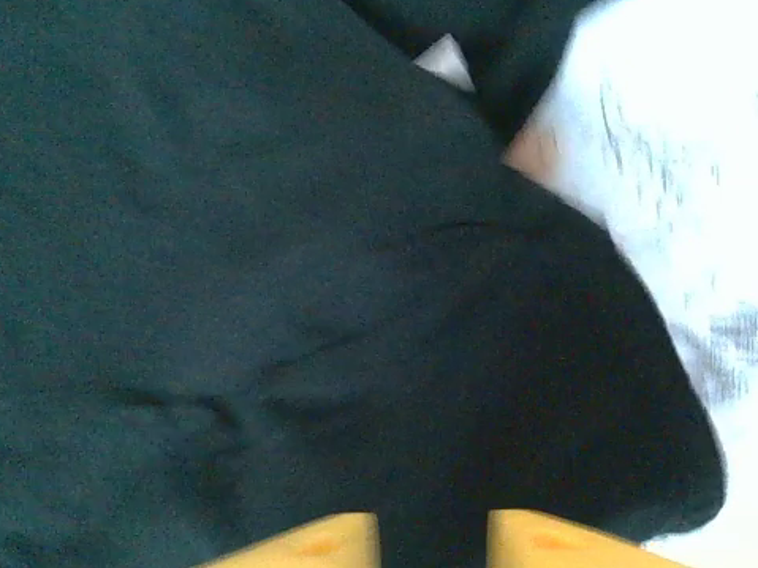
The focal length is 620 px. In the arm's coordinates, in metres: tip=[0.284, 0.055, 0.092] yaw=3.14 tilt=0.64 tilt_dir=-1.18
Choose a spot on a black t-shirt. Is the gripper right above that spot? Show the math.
Black t-shirt: at (244, 290)
Going straight down, the gripper lands at: (504, 483)
Error right in the image ≈ -0.083 m
Error up in the image ≈ 0.057 m
Image right, in the arm's axes = (cos(yaw), sin(yaw)) = (cos(3.14), sin(3.14)) = (-1.000, 0.002)
Image up, in the arm's axes = (-sin(yaw), cos(yaw)) = (-0.002, -1.000)
Move = error right · image right + error up · image up = -0.083 · (-1.000, 0.002) + 0.057 · (-0.002, -1.000) = (0.083, -0.057) m
New position = tip + move = (0.284, 0.055) + (0.083, -0.057) = (0.367, -0.002) m
Distance to move = √(0.083² + (-0.057)²) = 0.101 m
Lined up (within 0.02 m)? 0.101 ≥ 0.02, so no
